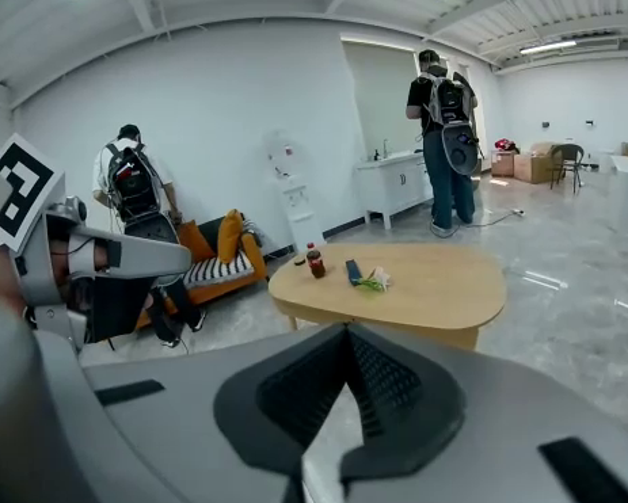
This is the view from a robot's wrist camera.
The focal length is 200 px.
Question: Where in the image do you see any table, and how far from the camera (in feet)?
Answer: (422, 284), 2.1 ft

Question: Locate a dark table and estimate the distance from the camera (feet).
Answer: The camera can't see the dark table from here.

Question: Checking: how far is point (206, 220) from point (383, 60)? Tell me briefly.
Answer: Somewhere around 10.5 ft.

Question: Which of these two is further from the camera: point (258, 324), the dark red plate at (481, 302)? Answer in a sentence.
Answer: I don't see a dark red plate.

